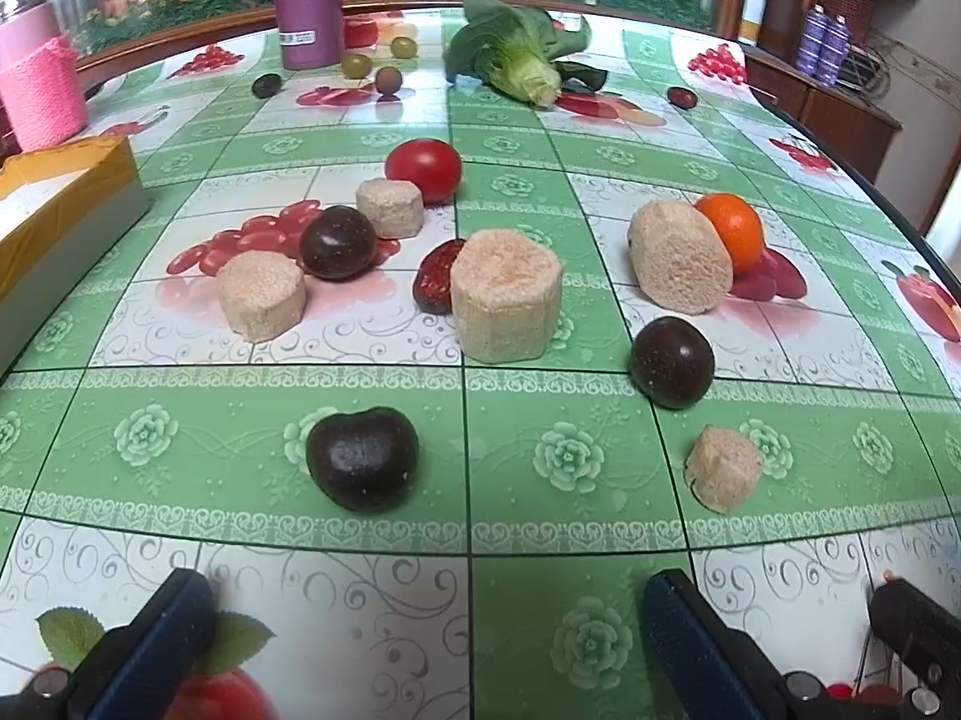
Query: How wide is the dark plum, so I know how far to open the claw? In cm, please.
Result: 2.6
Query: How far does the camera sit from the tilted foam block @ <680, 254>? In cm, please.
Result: 15.6
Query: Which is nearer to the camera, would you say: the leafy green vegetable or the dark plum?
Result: dark plum
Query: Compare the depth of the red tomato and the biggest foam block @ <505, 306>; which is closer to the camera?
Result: biggest foam block
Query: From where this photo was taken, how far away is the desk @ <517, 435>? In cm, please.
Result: 14.0
